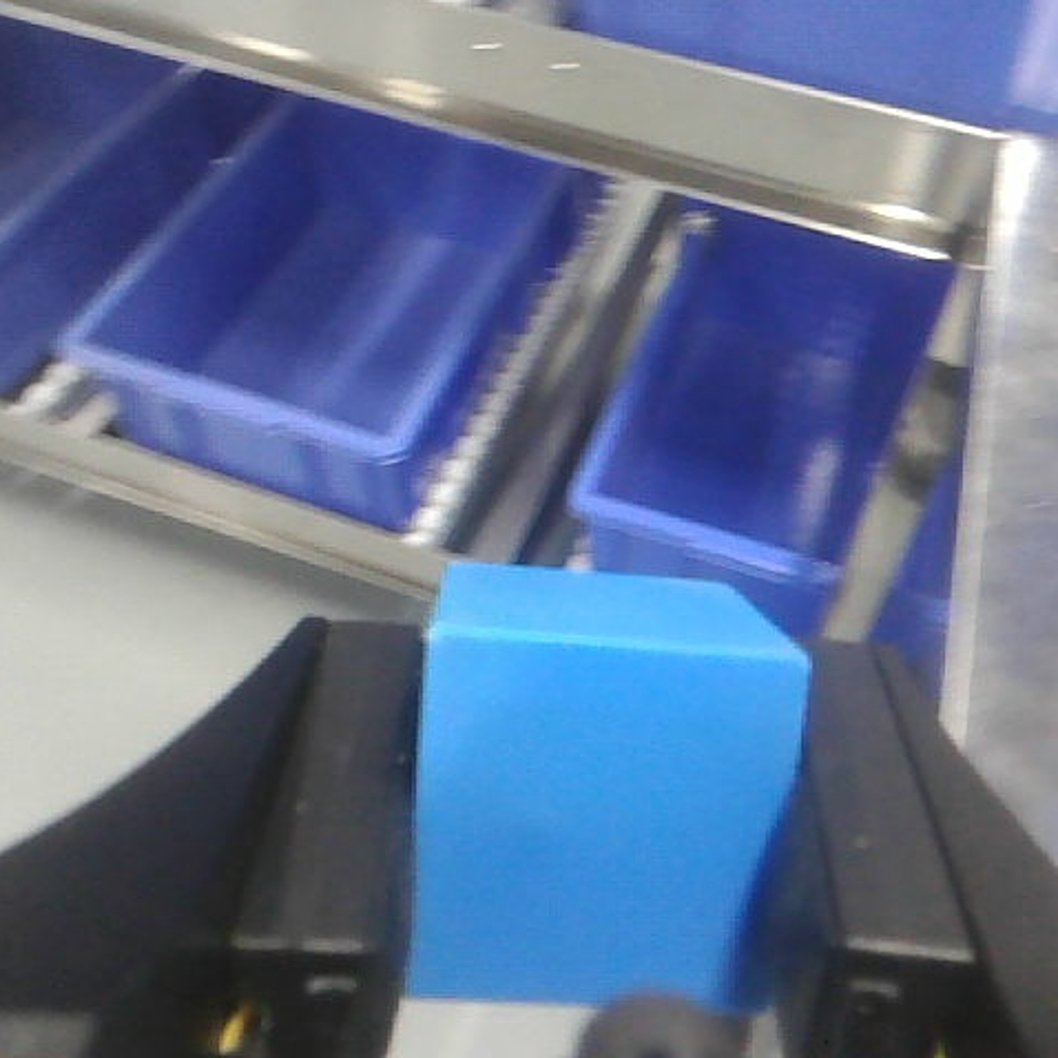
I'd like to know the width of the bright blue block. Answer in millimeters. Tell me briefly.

Around 33 millimeters, I'd say.

